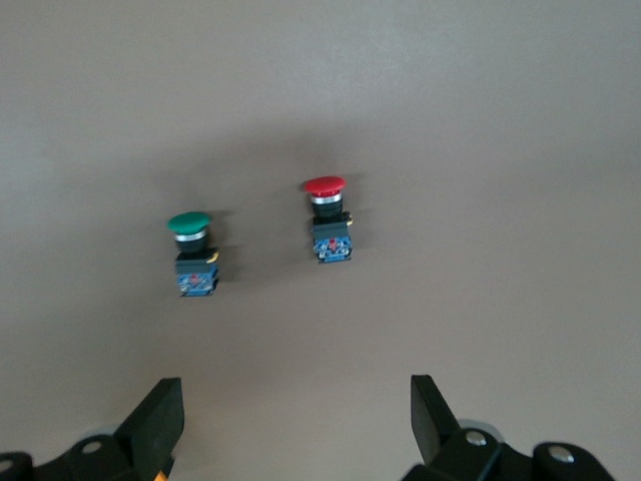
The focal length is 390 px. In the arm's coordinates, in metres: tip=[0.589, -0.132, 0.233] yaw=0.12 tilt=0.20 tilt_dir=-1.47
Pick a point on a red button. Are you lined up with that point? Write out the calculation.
Red button: at (322, 185)
Where the gripper would land: (310, 226)
Error right in the picture ≈ 0.012 m
Error up in the picture ≈ 0.045 m
Picture right, in the arm's axes = (cos(yaw), sin(yaw)) = (cos(0.12), sin(0.12)) = (0.993, 0.120)
Picture up, in the arm's axes = (-sin(yaw), cos(yaw)) = (-0.120, 0.993)
Move = error right × picture right + error up × picture up = 0.012 × (0.993, 0.120) + 0.045 × (-0.120, 0.993) = (0.007, 0.046) m
Goal = tip + move = (0.589, -0.132) + (0.007, 0.046) = (0.596, -0.086) m
Distance to move = √(0.007² + 0.046²) = 0.047 m
Lined up (within 0.02 m)? 0.047 ≥ 0.02, so no
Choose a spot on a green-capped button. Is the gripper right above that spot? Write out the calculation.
Green-capped button: at (190, 222)
Where the gripper would land: (310, 226)
Error right in the picture ≈ -0.112 m
Error up in the picture ≈ 0.012 m
Picture right, in the arm's axes = (cos(yaw), sin(yaw)) = (cos(0.12), sin(0.12)) = (0.993, 0.120)
Picture up, in the arm's axes = (-sin(yaw), cos(yaw)) = (-0.120, 0.993)
Move = error right × picture right + error up × picture up = -0.112 × (0.993, 0.120) + 0.012 × (-0.120, 0.993) = (-0.113, -0.002) m
Goal = tip + move = (0.589, -0.132) + (-0.113, -0.002) = (0.476, -0.134) m
Distance to move = √((-0.113)² + (-0.002)²) = 0.113 m
Lined up (within 0.02 m)? 0.113 ≥ 0.02, so no
